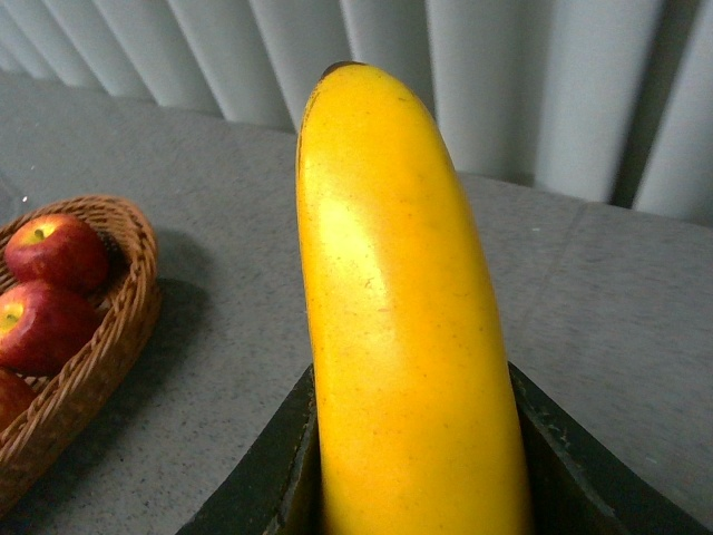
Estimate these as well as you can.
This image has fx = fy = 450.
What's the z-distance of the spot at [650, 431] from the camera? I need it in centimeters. 24.2 centimeters
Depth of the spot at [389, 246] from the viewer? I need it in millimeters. 73 millimeters
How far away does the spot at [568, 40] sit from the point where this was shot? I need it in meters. 0.305 meters
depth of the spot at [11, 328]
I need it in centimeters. 31.4 centimeters
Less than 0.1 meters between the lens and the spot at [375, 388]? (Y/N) Y
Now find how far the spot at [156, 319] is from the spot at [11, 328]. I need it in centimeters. 10.0 centimeters
